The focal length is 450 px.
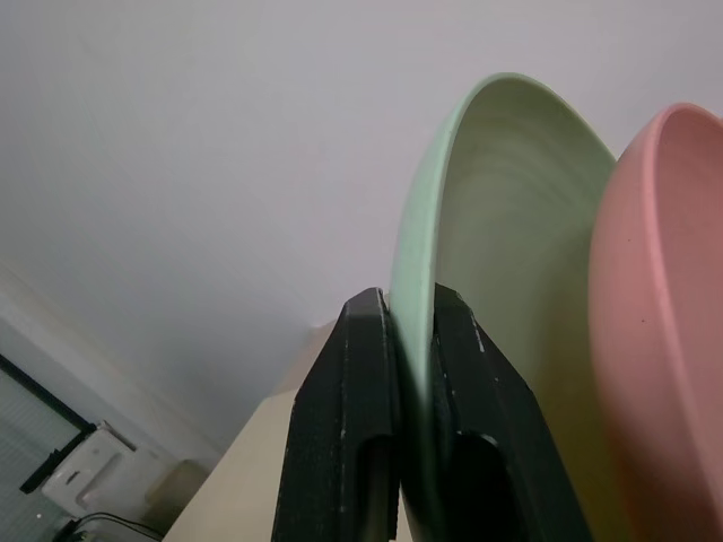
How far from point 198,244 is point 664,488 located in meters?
0.931

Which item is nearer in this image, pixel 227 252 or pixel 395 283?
pixel 395 283

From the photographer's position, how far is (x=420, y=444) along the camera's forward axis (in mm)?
65

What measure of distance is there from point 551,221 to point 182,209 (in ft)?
2.702

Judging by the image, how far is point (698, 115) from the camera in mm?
148

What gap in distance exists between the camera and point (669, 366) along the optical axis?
69mm

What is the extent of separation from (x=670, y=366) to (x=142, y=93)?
87.6 centimetres

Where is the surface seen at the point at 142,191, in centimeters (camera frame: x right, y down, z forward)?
(-42.5, -15.6, 88.3)

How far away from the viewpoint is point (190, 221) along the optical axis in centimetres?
88.2

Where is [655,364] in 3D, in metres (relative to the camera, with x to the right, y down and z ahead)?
(0.049, 0.015, 0.071)

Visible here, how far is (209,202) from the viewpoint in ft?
2.740

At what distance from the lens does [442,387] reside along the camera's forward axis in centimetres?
6.4

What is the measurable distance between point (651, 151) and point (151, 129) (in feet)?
2.790

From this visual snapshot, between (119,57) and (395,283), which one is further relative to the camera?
(119,57)

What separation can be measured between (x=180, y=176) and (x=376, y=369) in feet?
2.791

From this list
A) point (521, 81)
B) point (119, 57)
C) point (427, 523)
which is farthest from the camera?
point (119, 57)

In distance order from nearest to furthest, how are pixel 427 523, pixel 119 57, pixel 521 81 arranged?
1. pixel 427 523
2. pixel 521 81
3. pixel 119 57

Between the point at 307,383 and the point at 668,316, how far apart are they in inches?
2.33

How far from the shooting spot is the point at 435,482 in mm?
63

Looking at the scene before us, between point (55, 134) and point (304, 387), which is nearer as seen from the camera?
point (304, 387)

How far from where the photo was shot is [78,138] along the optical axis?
34.07 inches

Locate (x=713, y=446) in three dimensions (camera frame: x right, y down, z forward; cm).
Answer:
(5.4, 2.7, 6.5)

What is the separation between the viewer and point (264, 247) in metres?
0.854
